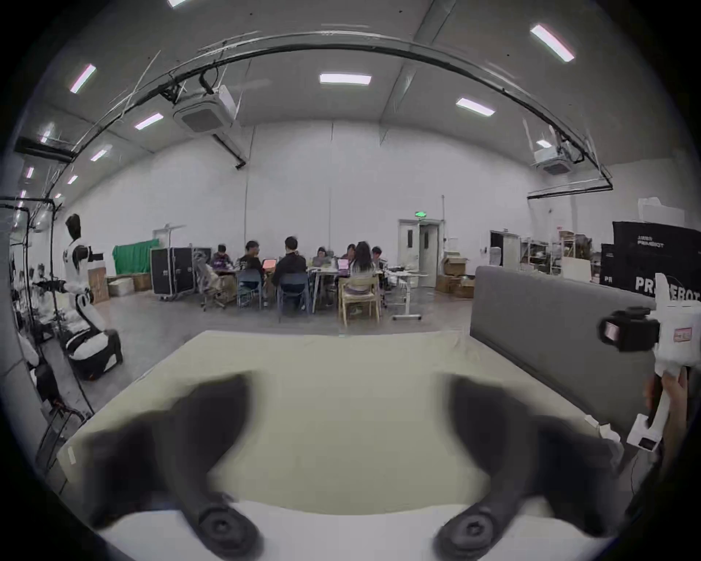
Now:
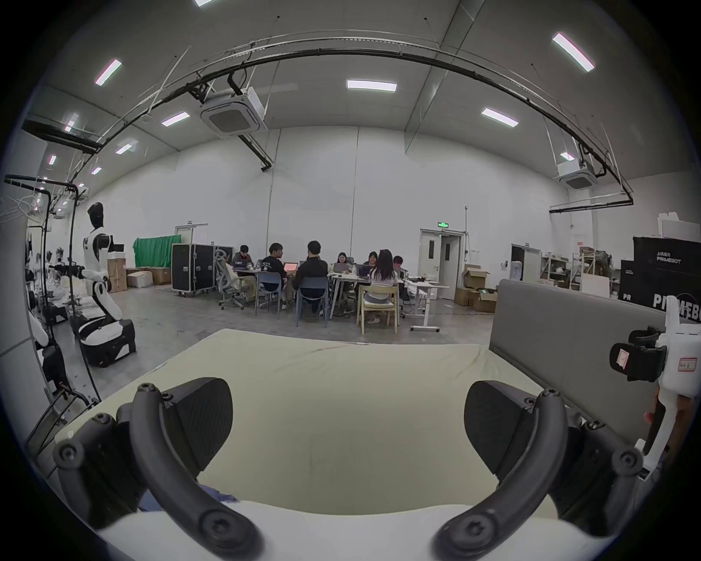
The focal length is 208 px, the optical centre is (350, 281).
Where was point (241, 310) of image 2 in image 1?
[223, 311]
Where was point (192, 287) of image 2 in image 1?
[173, 290]
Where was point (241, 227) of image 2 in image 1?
[218, 226]
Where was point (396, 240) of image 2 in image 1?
[374, 231]
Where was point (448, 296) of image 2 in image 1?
[429, 284]
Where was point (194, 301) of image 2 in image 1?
[176, 305]
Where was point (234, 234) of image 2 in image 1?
[211, 234]
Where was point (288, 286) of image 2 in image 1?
[268, 284]
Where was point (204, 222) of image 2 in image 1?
[181, 224]
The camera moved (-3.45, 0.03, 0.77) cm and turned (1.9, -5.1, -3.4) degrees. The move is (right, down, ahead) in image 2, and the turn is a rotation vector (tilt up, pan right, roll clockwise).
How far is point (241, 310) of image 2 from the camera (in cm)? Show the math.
In image 1: (223, 311)
Lens distortion: too large to triangulate
Depth by eye ≈ 365.0 cm
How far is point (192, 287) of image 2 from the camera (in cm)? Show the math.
In image 1: (173, 290)
Lens distortion: too large to triangulate
Depth by eye ≈ 414.3 cm
